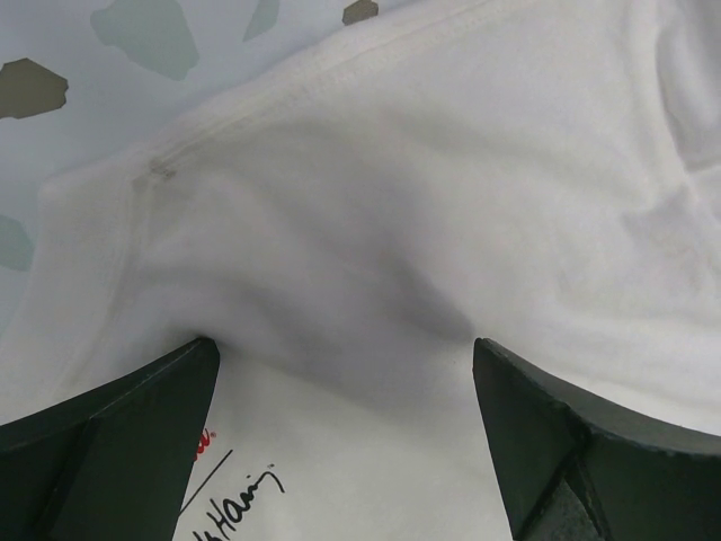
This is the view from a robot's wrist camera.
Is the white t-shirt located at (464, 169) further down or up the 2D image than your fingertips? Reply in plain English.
The white t-shirt located at (464, 169) is further up in the 2D image.
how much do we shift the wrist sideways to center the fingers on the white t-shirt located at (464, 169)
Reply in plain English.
4.1 cm to the right.
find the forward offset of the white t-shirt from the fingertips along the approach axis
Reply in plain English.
It's 4.3 cm.
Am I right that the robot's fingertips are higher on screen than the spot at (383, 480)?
Yes.
